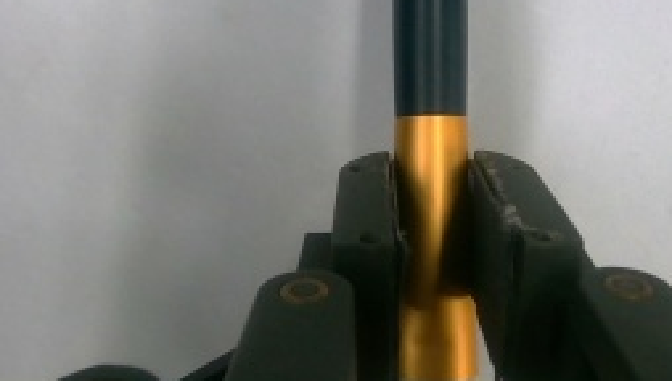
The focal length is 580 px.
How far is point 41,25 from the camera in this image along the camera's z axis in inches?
5.13

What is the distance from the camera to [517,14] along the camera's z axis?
0.393 ft

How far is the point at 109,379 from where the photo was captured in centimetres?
6.3

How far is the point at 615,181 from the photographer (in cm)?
12.2

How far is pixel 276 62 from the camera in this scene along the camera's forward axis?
126 millimetres

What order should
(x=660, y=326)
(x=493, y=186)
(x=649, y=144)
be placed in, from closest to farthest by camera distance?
(x=660, y=326) < (x=493, y=186) < (x=649, y=144)

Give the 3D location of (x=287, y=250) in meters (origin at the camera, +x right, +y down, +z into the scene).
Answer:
(-0.011, 0.013, 0.130)

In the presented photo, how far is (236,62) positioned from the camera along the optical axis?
0.127 meters

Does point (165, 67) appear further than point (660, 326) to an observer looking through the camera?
Yes

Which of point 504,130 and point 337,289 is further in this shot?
point 504,130

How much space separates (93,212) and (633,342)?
0.115m

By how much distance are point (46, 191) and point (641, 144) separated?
132mm

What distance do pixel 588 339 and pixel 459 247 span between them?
29 millimetres

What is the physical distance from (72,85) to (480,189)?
9.3 centimetres

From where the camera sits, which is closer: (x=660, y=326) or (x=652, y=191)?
(x=660, y=326)

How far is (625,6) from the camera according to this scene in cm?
11.7

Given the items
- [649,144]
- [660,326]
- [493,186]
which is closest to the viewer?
[660,326]

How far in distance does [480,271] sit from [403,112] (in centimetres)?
2.8

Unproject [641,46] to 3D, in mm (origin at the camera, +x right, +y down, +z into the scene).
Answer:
(65, -31, 118)

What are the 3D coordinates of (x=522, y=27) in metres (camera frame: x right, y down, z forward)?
(0.040, -0.034, 0.120)

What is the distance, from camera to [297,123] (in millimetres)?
127

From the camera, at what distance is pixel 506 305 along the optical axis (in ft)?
0.247

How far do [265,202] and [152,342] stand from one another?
0.043m
